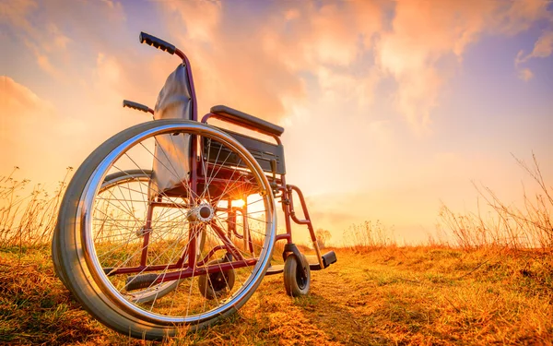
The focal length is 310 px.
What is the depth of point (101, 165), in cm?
78.2
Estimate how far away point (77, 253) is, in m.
0.711
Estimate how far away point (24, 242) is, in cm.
170.2
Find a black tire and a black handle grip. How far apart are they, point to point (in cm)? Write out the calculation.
Black tire: pixel (84, 255), depth ≈ 71.8 cm
Black handle grip: pixel (157, 42), depth ≈ 103.8 cm
Gap in the image plane ≈ 62.0 cm
Depth gap = 103.8 - 71.8 = 32.0 cm
Total distance = √(gap in the image plane² + depth gap²) = √(62.0² + 32.0²) = 69.8 cm
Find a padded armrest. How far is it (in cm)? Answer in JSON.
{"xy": [247, 120], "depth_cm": 120.6}
